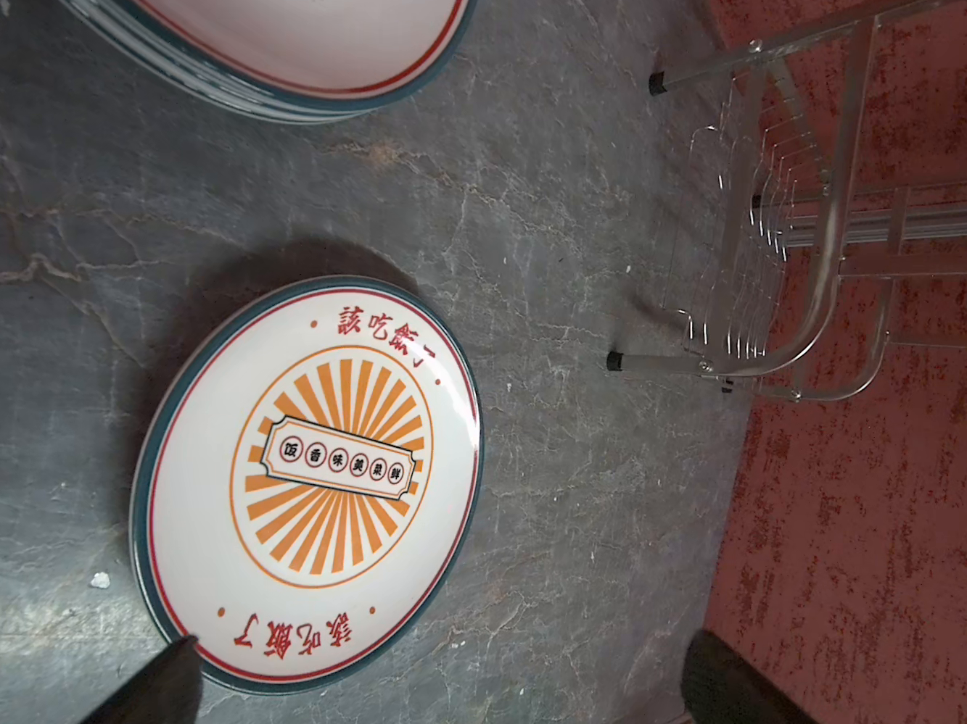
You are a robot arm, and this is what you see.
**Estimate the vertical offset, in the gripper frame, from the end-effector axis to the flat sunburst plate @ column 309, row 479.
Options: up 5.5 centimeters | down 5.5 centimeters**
down 5.5 centimeters

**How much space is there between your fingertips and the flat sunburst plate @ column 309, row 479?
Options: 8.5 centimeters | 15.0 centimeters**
15.0 centimeters

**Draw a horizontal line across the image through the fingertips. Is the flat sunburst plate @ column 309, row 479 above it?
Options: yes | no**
yes

